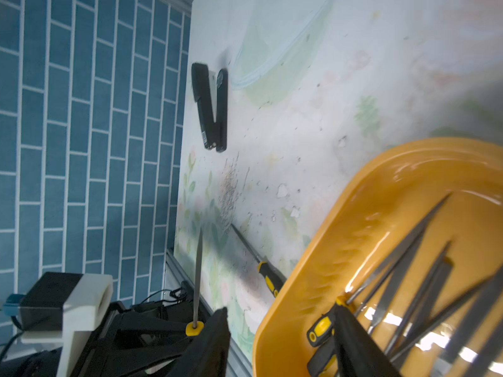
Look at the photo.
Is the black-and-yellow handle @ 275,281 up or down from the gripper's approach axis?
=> Down.
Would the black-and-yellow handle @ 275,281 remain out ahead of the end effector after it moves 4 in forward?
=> Yes.
